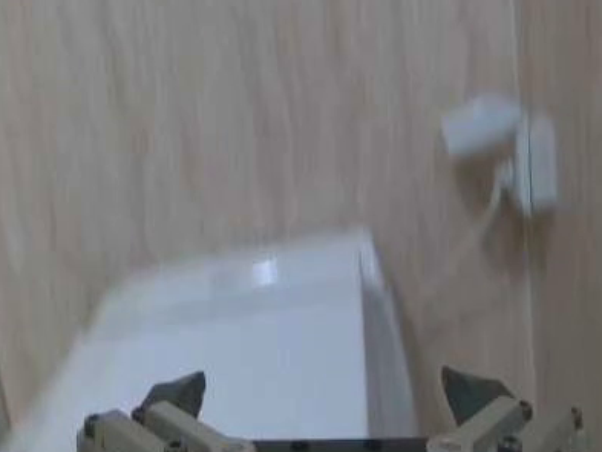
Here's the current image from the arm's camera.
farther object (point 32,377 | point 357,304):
Point 32,377
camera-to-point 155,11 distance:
87.8 centimeters
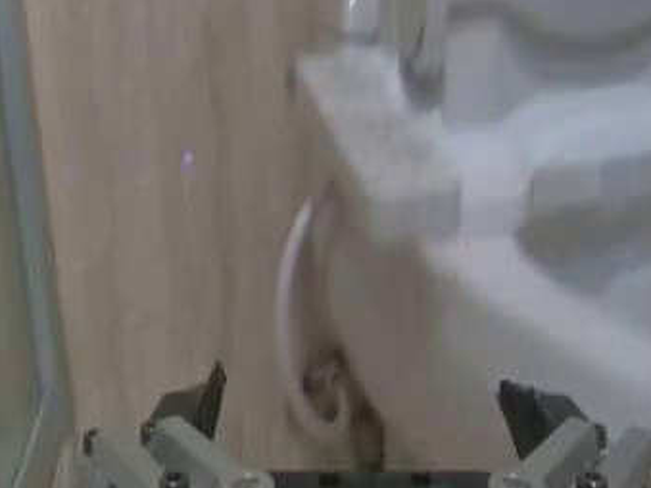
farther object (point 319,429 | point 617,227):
Point 319,429
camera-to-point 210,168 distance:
81.2 centimeters
